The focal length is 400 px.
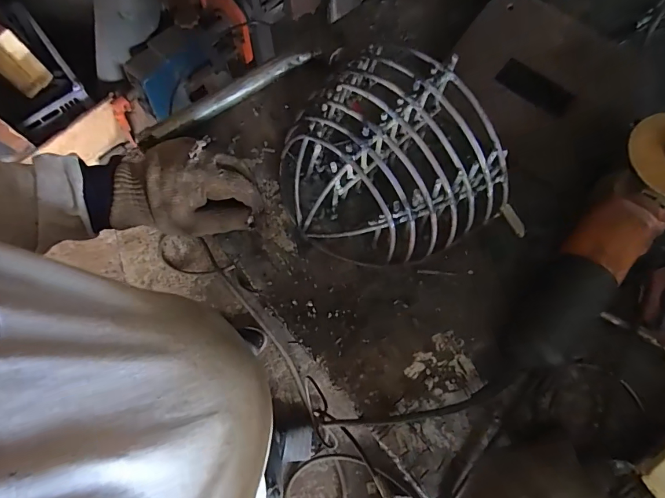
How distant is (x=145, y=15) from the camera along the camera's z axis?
1129 millimetres

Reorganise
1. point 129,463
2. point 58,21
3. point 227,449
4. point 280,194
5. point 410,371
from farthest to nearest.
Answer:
point 58,21 → point 280,194 → point 410,371 → point 227,449 → point 129,463

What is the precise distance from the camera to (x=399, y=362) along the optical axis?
403mm

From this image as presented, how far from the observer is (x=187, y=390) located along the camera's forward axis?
0.270 metres

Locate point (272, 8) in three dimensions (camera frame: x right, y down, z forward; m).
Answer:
(-0.177, -0.709, 1.191)

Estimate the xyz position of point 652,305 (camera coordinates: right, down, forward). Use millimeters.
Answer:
(327, 58, 413)

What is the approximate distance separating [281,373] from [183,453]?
3.358 ft

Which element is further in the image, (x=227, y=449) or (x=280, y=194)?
(x=280, y=194)

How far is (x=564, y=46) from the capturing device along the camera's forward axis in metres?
0.488

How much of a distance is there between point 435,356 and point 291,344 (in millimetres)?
898

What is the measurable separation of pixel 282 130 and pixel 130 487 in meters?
0.374

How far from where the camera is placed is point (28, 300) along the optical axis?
0.227 m

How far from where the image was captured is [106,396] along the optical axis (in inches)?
8.91

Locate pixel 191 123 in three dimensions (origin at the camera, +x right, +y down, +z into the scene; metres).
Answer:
(-0.157, -0.140, 0.451)

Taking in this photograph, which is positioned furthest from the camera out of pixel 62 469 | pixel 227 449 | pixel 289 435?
pixel 289 435

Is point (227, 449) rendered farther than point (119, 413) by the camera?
Yes

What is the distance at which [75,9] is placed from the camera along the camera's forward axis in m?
1.443

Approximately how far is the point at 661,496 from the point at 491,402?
5.53 inches

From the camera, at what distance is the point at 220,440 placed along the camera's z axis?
0.275 m

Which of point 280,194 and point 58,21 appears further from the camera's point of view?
point 58,21

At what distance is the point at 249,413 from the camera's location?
323 mm

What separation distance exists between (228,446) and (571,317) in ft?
1.087

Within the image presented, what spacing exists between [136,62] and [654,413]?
1.294 metres
